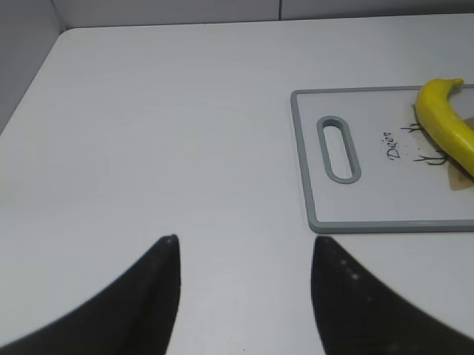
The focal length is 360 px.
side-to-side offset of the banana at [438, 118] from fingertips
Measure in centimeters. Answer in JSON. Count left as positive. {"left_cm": -22.9}
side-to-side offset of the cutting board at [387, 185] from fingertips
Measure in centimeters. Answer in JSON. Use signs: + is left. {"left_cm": -16.2}
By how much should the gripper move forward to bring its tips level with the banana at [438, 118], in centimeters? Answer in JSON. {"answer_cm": 32.1}
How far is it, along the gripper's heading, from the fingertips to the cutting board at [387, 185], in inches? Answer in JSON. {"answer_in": 10.8}
